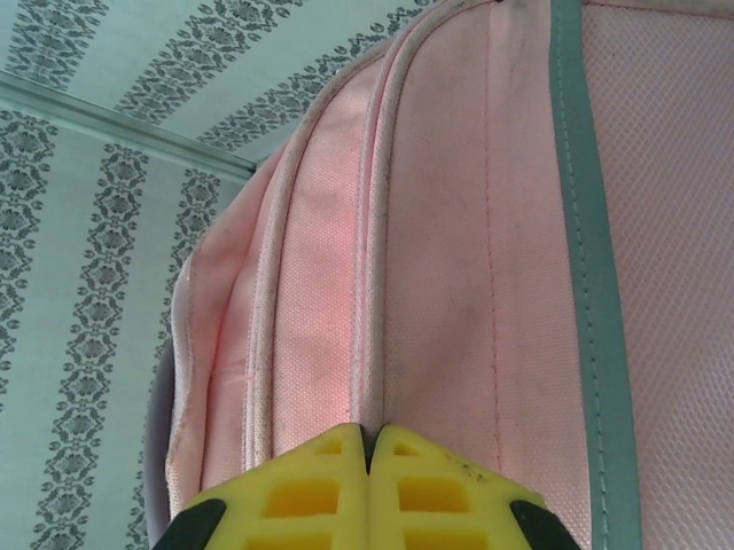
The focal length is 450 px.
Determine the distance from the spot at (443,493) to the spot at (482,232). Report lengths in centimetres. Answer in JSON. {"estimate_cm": 8}
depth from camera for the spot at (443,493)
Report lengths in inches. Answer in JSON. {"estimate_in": 3}
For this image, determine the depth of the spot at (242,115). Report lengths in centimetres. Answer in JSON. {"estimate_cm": 69}
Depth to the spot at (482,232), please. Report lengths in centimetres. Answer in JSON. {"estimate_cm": 13}
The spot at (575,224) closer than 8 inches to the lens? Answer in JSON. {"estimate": true}
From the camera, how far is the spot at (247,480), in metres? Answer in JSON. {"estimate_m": 0.07}
